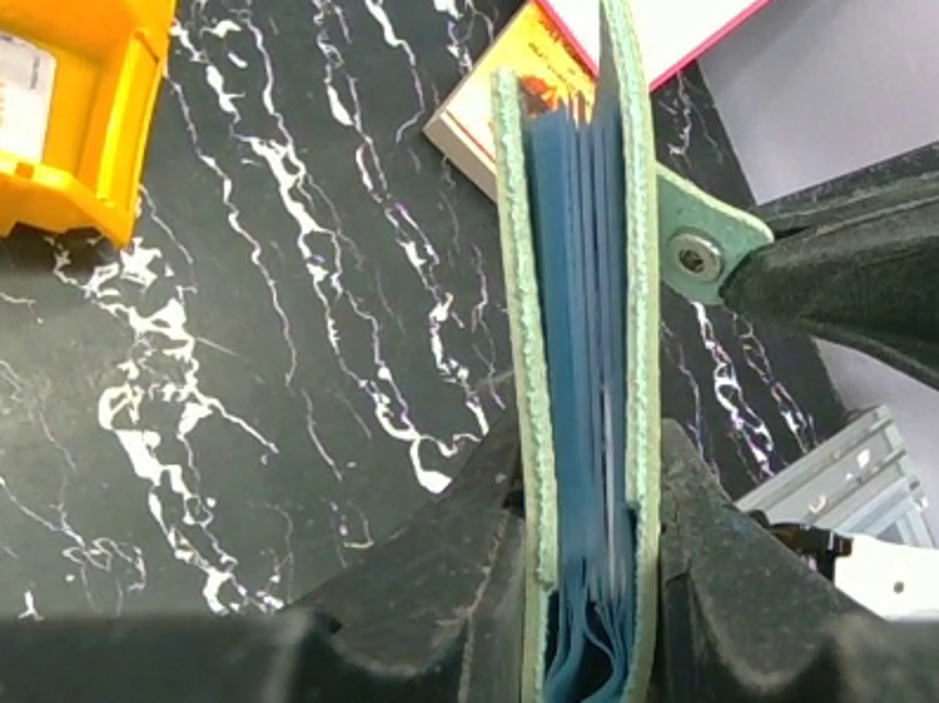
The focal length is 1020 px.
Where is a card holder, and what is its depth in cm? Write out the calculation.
Position in the image: (576, 152)
Opposite edges: (517, 381), (656, 374)
Apparent size = √((656 - 517)² + (381 - 374)²) = 139 px
Physical size ≈ 1.4 cm
Depth = focal length × physical size / apparent size = 1020 × 1.4 / 139 = 10.3 cm
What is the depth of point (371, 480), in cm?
57.4
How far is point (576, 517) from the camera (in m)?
0.104
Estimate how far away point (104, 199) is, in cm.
47.6
